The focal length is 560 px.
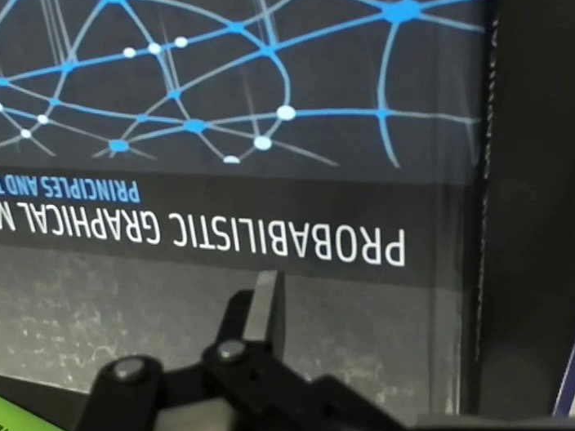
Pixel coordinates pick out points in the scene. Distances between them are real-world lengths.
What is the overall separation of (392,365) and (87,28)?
131 mm

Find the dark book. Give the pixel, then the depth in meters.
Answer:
(179,193), 0.172 meters

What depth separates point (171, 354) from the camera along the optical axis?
202 mm

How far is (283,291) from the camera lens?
153 mm

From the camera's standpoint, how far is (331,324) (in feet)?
0.56

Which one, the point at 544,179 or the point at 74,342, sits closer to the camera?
the point at 544,179

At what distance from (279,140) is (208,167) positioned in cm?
2.5

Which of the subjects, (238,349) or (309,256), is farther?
(309,256)

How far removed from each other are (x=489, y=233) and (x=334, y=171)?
0.07 meters

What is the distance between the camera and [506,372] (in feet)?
0.69

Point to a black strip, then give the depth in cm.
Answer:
[572,93], 16.3 cm

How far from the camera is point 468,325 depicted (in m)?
0.16

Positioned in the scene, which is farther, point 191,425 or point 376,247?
point 376,247

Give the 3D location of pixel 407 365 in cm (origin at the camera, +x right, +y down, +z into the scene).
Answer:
(3.6, 4.5, 16.4)

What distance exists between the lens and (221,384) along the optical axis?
0.11 meters

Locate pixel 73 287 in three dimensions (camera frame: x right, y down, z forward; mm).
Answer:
(-77, 26, 208)

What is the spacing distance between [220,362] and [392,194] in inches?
2.51

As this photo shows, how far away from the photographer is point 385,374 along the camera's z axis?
16.9 cm

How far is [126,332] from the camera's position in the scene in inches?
8.14
